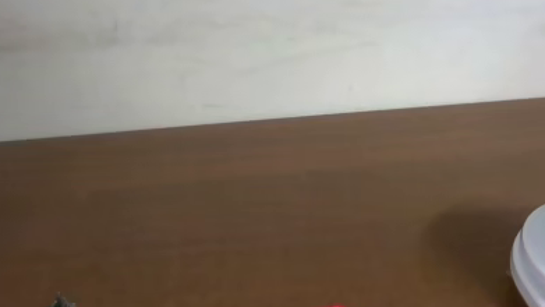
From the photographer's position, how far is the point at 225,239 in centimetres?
40.1

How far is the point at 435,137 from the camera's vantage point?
0.55 meters

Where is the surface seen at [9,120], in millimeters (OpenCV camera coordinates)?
(-349, -43, 618)

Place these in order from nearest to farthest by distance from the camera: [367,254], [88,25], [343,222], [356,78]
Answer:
[367,254]
[343,222]
[88,25]
[356,78]

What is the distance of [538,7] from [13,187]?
0.68m

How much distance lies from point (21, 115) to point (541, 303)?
24.58 inches

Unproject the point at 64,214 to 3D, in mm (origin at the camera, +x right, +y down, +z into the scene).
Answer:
(-205, 61, 455)

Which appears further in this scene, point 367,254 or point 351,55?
point 351,55

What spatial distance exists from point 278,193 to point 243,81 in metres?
0.20

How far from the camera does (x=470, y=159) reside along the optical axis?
0.49m

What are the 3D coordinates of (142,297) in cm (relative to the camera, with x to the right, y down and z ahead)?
(-9.8, 11.0, 34.4)

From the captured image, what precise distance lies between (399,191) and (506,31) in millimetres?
309

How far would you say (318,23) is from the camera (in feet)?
1.90

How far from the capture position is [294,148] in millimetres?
549

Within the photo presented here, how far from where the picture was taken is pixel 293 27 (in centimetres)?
58.0

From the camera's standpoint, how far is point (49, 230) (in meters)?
0.43

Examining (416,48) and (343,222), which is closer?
(343,222)

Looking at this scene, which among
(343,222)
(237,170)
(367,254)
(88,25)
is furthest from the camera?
(88,25)

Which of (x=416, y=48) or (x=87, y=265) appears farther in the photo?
(x=416, y=48)

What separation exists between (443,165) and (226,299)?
0.29 m

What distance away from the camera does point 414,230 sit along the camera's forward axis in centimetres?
39.1

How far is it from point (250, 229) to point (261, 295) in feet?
0.28

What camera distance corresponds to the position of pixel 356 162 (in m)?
0.51
